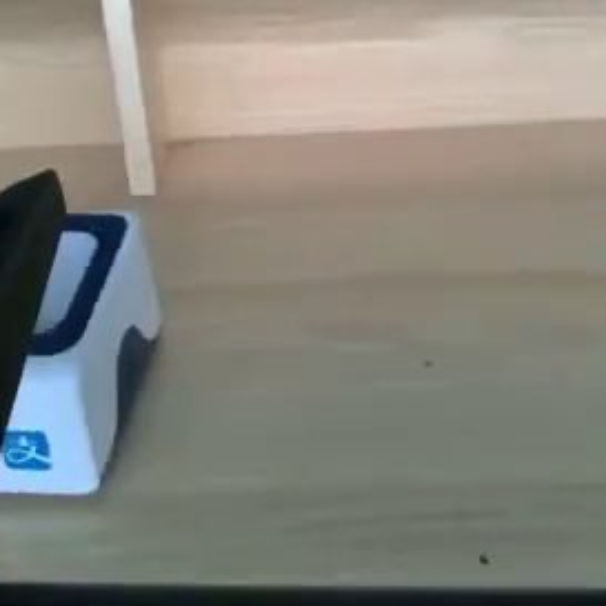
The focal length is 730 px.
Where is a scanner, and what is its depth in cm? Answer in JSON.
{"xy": [98, 345], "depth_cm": 28.4}
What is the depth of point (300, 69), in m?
0.579
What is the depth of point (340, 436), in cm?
30.5
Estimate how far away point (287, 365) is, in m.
0.347
